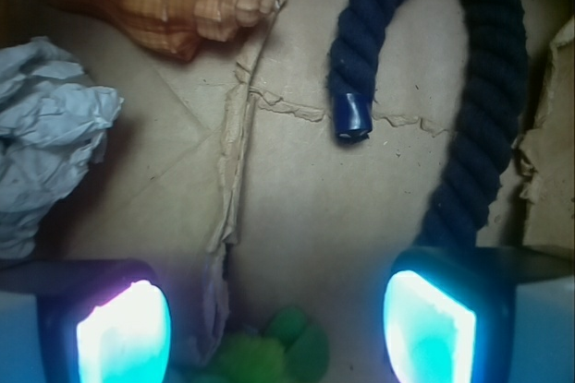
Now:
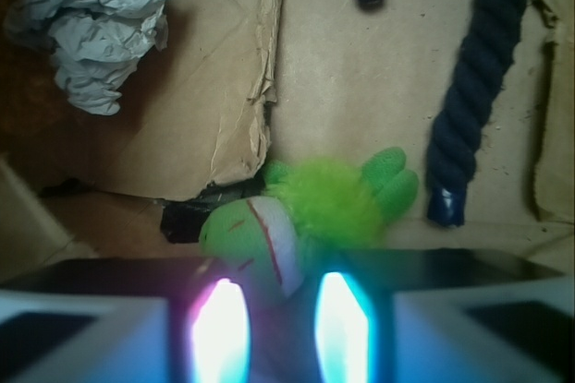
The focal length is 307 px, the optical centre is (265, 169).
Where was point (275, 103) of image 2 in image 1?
[236, 244]
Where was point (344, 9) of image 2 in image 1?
[318, 141]
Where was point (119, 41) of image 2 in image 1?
[38, 183]
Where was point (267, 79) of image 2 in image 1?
[229, 225]
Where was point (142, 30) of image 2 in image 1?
[72, 162]
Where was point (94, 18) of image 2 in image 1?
[6, 147]
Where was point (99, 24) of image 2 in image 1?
[12, 155]
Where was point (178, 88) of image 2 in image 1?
[117, 213]
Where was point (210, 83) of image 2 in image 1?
[158, 212]
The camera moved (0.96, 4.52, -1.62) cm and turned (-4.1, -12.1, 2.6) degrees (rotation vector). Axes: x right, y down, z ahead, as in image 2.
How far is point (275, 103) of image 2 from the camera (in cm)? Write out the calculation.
Match in image 1: (236, 244)
Lens distortion: small
Without the rotation = (236, 244) rotated by (4.1, 12.1, -2.6) degrees = (304, 221)
Disparity in y = 221 - 103 = 118 px
Pixels from centre = 221 - 169 = 52 px
Depth = (focal length × move down - pixels from centre × move ahead) / disparity = (307 × 4.52 - 52 × (-1.62)) / 118 = (1387.64 - (-84.24)) / 118 = 1471.88 / 118 = 12.5 cm
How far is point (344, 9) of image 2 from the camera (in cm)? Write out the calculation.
Match in image 1: (318, 141)
Lens distortion: small
Without the rotation = (318, 141) rotated by (4.1, 12.1, -2.6) degrees = (387, 112)
Disparity in y = 112 - 9 = 103 px
Pixels from centre = 112 - 169 = -57 px
Depth = (focal length × move down - pixels from centre × move ahead) / disparity = (307 × 4.52 - (-57) × (-1.62)) / 103 = (1387.64 - 92.34) / 103 = 1295.3 / 103 = 12.6 cm
